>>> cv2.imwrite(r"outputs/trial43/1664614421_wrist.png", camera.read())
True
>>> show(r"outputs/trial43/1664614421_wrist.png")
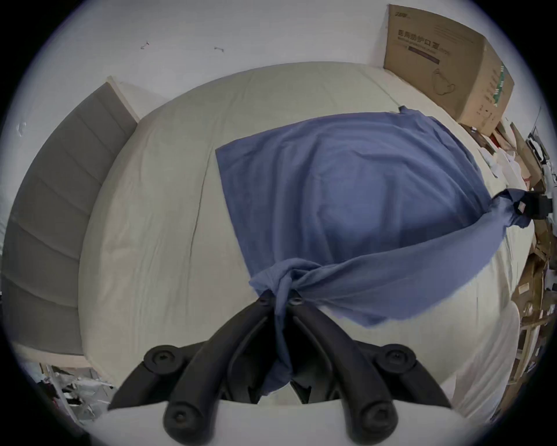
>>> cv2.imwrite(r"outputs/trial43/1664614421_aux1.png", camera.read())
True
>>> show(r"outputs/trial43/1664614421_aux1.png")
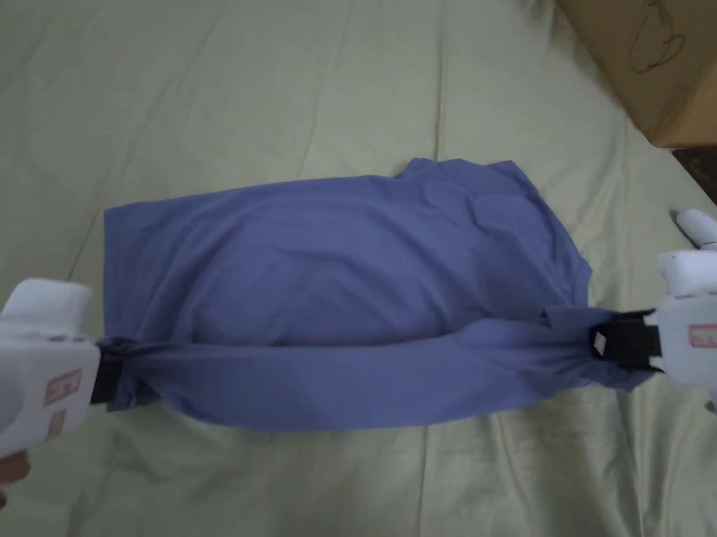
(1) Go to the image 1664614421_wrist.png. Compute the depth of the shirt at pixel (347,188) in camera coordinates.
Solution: As far as I can tell, the shirt at pixel (347,188) is 222 millimetres from the camera.
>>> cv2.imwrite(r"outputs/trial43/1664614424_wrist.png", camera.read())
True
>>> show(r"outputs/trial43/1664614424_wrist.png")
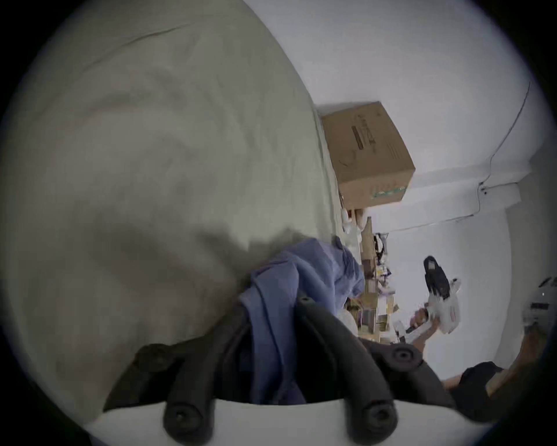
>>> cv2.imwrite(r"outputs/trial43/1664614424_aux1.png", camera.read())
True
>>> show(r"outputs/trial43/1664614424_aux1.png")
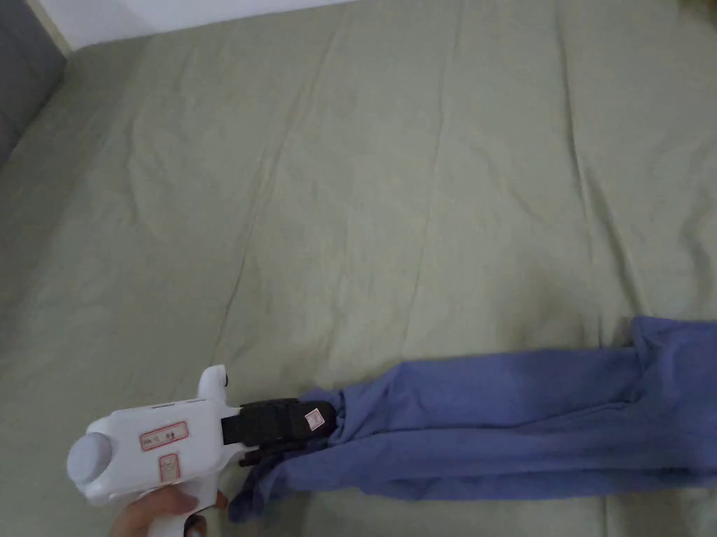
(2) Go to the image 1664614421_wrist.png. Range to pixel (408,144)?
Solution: As far as I can tell, pixel (408,144) is 249 millimetres from the camera.
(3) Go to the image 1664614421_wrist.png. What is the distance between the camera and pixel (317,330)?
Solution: Looking through the camera, pixel (317,330) is about 64 millimetres away.
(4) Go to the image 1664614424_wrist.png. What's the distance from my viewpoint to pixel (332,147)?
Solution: The camera is separated from pixel (332,147) by 958 millimetres.
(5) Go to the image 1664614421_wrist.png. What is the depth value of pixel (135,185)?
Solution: The depth of pixel (135,185) is 312 millimetres.
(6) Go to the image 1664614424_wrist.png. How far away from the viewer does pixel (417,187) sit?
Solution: The camera is separated from pixel (417,187) by 1880 millimetres.
